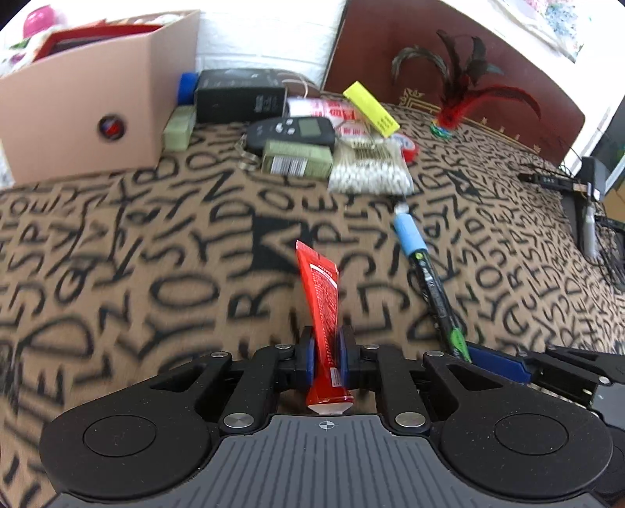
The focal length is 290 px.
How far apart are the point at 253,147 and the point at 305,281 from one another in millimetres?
161

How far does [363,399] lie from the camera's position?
0.145m

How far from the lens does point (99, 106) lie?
146mm

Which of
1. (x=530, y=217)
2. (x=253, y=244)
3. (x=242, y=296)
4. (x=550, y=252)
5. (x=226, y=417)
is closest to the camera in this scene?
(x=226, y=417)

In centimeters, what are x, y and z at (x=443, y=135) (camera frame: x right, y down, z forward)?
(20.4, -22.3, 43.6)

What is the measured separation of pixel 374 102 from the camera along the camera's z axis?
0.266 m

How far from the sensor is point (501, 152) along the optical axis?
0.519 metres

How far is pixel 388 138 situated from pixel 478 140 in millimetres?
360

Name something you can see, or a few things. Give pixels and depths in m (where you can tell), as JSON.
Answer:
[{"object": "tan cloth", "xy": [117, 242], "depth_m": 0.162}, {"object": "green carton", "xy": [297, 158], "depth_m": 0.242}, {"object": "cardboard box", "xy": [98, 97]}, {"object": "feather shuttlecock", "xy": [445, 121], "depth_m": 0.416}]

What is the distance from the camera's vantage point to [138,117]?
0.557ft

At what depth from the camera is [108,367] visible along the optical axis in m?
0.116

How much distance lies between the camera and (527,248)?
11.85 inches

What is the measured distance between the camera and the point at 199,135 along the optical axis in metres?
0.259

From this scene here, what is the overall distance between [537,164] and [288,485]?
32.82 inches

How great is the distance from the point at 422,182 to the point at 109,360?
33.9cm

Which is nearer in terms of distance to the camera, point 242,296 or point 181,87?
point 242,296

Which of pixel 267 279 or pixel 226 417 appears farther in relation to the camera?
pixel 267 279

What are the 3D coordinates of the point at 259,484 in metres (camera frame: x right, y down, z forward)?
(-0.011, 0.039, 0.041)
